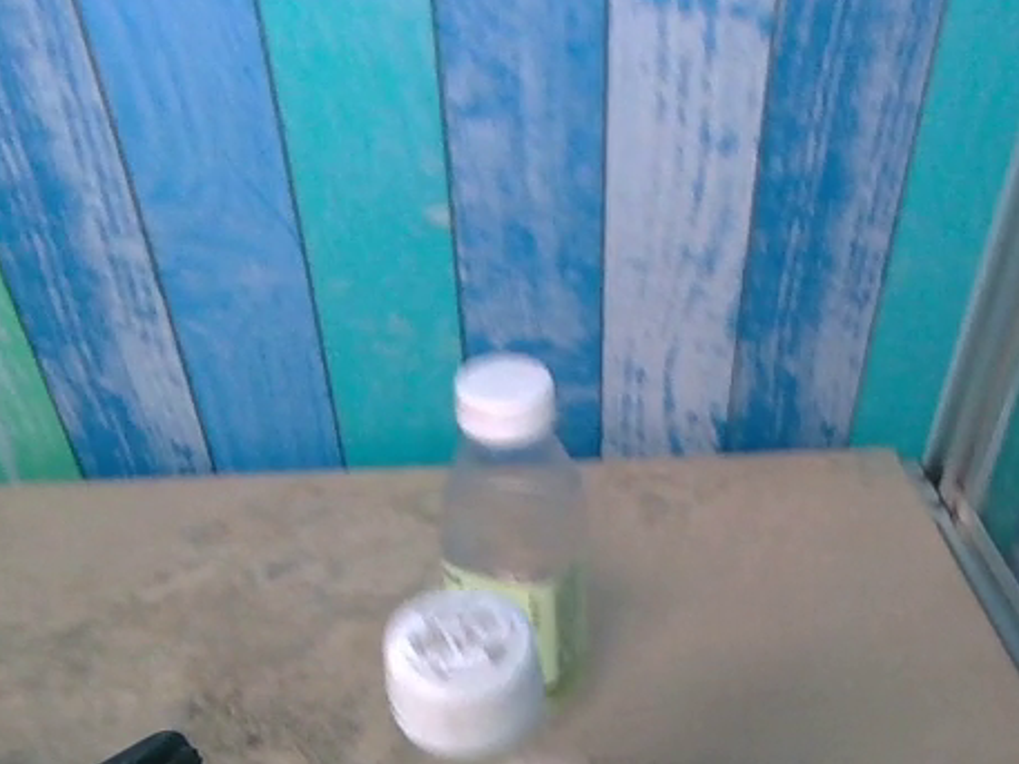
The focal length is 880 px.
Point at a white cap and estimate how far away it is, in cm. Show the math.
Position in the image: (462, 662)
Edges: (463, 591), (463, 758)
Size in the image = 758 − 591 = 167 px
Actual size ≈ 3.3 cm
Depth = focal length × actual size ÷ size in the image = 880 × 3.3 ÷ 167 = 17.4 cm
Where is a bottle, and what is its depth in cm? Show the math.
Position in the image: (513, 515)
Edges: (444, 523), (583, 523)
Size in the image = 583 − 444 = 139 px
Actual size ≈ 6.1 cm
Depth = focal length × actual size ÷ size in the image = 880 × 6.1 ÷ 139 = 38.6 cm
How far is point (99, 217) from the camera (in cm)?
53.0
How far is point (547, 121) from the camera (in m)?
0.516
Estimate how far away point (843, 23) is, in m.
0.492
